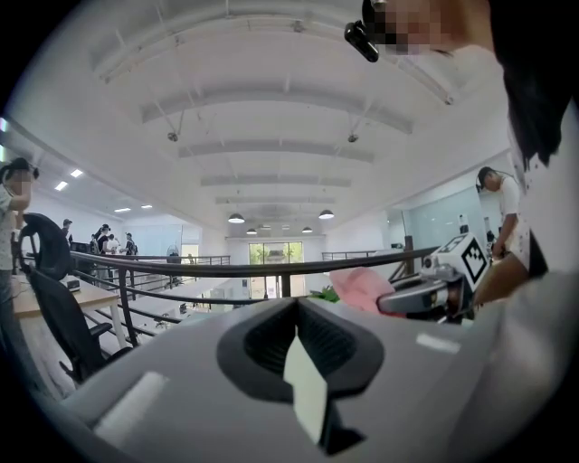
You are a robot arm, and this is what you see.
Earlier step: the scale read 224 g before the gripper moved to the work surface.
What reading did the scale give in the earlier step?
224 g

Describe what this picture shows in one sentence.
A fisheye view from a gripper shows a pale work surface with a pink item and a device bearing a black-and-white square marker, in a large white room with railings and several people.

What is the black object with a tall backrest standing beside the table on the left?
An office chair

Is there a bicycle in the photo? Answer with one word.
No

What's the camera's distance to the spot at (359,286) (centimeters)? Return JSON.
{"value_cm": 20}

